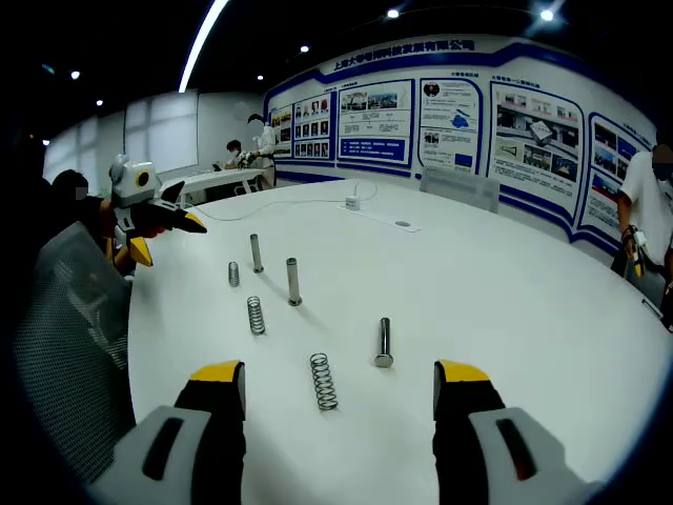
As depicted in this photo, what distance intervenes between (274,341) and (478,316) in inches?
9.68

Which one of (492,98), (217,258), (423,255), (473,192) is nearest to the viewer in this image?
(217,258)

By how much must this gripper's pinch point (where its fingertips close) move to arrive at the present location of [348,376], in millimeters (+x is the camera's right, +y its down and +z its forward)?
(3, 39, 48)

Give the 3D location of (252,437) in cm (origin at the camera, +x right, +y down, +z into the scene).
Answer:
(-6.4, 12.9, 11.3)

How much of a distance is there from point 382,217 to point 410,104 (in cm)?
211.4

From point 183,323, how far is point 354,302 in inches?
8.42

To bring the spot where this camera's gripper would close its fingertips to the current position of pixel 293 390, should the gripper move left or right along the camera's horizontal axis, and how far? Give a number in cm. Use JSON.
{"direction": "left", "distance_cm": 4.3}

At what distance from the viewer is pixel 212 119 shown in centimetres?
327.6

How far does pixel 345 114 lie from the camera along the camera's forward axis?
2.541 m

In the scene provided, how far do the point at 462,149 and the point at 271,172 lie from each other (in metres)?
2.113

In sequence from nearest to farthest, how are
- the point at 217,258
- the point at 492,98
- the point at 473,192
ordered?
the point at 217,258
the point at 473,192
the point at 492,98

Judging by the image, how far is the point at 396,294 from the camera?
0.283m

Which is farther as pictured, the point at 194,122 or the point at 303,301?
the point at 194,122

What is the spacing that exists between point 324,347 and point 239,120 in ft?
16.746

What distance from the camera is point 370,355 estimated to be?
195mm

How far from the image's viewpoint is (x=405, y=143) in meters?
2.130

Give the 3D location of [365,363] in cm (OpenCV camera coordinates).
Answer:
(2.2, 9.5, 18.6)

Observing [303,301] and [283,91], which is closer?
[303,301]

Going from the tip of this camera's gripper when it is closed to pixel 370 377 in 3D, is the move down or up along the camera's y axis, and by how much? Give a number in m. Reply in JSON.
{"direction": "down", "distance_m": 0.040}

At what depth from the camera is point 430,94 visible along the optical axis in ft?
5.456

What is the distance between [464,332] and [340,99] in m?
3.249

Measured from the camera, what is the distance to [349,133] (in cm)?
261.7

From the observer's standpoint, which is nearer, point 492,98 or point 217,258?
point 217,258

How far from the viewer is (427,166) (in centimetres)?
103.1

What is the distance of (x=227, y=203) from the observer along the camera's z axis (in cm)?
73.9

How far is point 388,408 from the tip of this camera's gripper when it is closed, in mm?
67

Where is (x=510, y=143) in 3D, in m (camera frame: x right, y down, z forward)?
(1.511, -1.034, 1.330)
